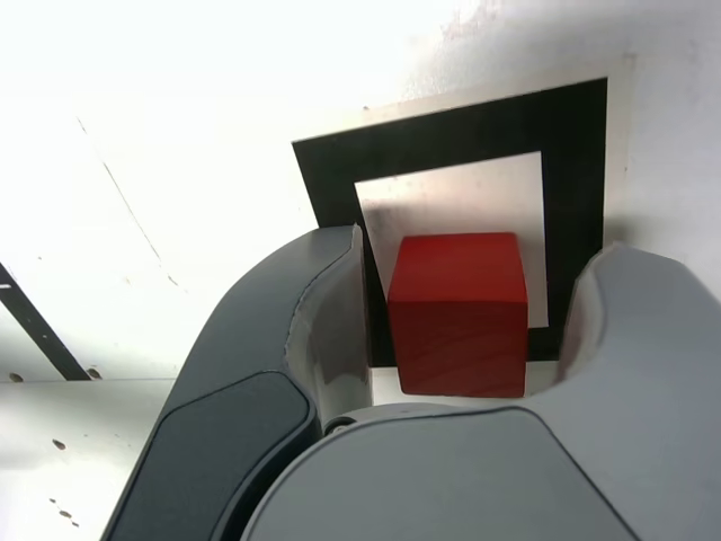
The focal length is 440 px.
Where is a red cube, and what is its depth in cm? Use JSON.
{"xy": [456, 295], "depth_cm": 12.3}
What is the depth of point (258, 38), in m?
0.135
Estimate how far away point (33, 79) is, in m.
0.158
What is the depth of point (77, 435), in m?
0.294
